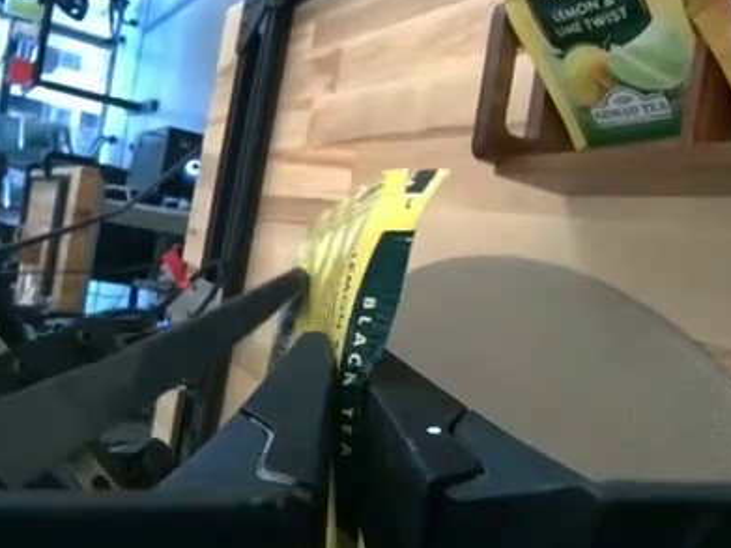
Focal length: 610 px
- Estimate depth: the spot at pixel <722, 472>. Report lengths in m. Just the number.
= 0.241
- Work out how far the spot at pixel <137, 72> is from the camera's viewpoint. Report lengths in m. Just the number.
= 4.236
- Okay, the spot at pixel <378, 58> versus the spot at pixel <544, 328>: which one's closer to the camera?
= spot at pixel <544, 328>
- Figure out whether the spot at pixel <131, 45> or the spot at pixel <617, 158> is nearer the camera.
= spot at pixel <617, 158>
